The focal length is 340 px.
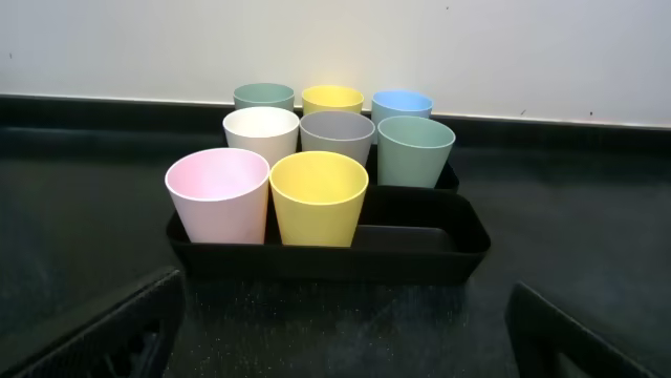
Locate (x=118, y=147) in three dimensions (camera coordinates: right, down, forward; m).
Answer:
(-0.283, -0.057, 0.457)

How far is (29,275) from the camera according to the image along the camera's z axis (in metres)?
0.272

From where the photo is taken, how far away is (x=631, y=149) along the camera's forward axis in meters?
0.510

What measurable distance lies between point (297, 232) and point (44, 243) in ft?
0.779

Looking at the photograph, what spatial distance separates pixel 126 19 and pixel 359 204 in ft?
1.259

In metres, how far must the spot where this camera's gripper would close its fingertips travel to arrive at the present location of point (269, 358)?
0.152

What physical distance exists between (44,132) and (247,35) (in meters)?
0.330

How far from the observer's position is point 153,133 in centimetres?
49.4

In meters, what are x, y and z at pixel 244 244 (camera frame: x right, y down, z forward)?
(-0.066, 0.043, 0.269)

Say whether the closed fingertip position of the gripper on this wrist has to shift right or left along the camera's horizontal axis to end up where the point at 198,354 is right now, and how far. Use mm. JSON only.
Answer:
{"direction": "left", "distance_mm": 85}

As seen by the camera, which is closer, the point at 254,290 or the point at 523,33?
the point at 254,290

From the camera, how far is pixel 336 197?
0.297m

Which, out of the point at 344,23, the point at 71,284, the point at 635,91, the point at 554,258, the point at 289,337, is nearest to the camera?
the point at 289,337

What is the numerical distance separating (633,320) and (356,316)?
218mm

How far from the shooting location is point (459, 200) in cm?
31.3

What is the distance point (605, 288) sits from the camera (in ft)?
0.950

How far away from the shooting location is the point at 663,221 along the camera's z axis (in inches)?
14.95

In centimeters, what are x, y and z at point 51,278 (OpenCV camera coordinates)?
(-22.2, 7.2, 27.1)

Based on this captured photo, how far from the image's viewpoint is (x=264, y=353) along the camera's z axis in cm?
22.5

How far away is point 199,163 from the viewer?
0.277 m

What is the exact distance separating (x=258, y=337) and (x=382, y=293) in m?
0.100

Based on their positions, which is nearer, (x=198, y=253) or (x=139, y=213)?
(x=198, y=253)

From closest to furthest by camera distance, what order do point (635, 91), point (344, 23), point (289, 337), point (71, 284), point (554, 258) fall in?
point (289, 337), point (71, 284), point (554, 258), point (344, 23), point (635, 91)

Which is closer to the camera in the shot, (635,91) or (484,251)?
(484,251)

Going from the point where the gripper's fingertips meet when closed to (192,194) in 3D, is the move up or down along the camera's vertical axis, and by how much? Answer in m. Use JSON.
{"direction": "up", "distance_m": 0.032}

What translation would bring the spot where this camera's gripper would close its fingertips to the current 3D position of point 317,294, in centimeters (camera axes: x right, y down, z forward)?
(-0.9, 4.7, 17.2)

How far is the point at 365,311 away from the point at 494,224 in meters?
0.184
